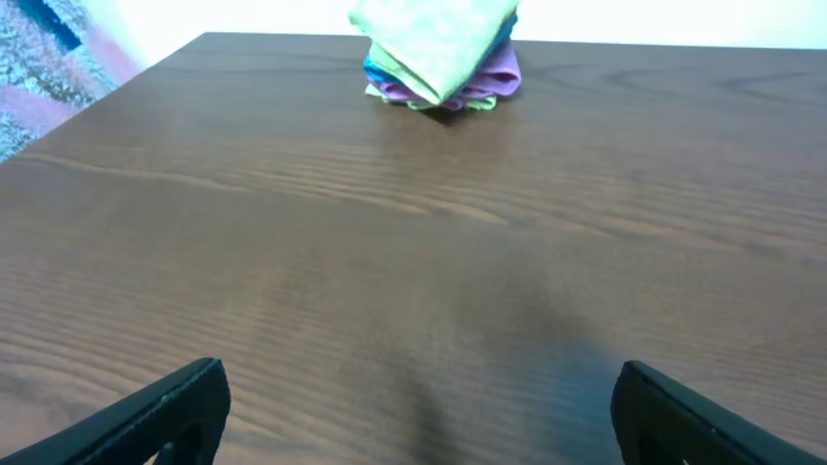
> On which side, left or right, of the fingers is the purple cloth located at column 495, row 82?
Right
> Approach-axis distance from fingertips to the purple cloth, please.
0.374m
